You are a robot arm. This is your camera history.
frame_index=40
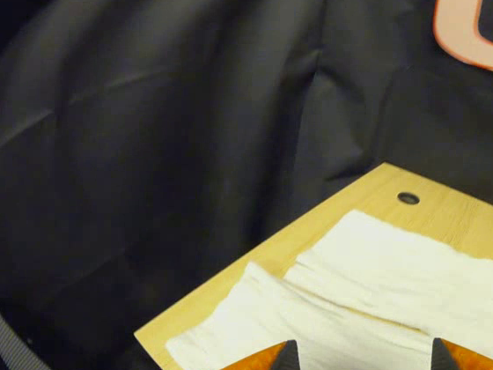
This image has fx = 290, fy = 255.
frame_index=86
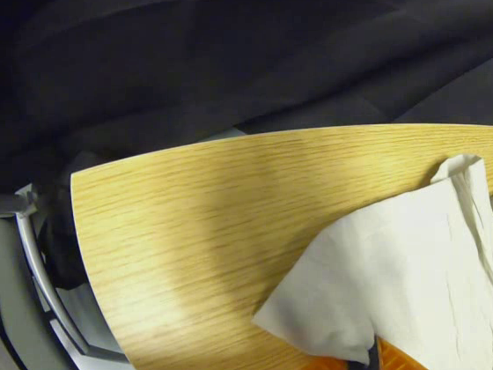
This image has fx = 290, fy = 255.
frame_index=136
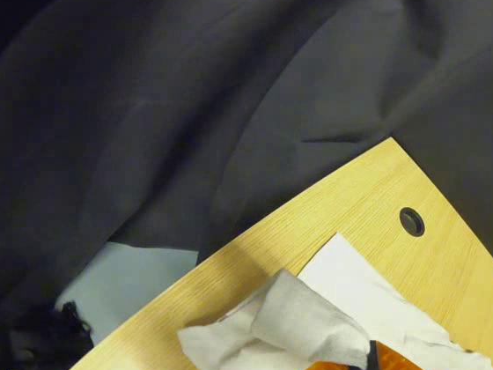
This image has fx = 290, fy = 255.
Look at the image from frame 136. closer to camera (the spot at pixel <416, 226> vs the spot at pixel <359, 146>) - the spot at pixel <416, 226>
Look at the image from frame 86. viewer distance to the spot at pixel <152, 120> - 26.3 inches
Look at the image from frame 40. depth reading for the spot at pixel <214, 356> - 12.5 inches
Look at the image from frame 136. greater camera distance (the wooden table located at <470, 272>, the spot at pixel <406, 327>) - the wooden table located at <470, 272>
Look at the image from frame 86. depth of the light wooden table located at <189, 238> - 5.4 inches
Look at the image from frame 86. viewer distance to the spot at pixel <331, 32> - 18.0 inches
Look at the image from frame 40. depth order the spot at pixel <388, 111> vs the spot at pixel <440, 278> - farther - the spot at pixel <388, 111>
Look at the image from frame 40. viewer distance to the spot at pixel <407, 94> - 24.5 inches
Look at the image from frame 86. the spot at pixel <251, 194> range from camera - 6.0 inches
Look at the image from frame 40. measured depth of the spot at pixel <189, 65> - 22.4 inches
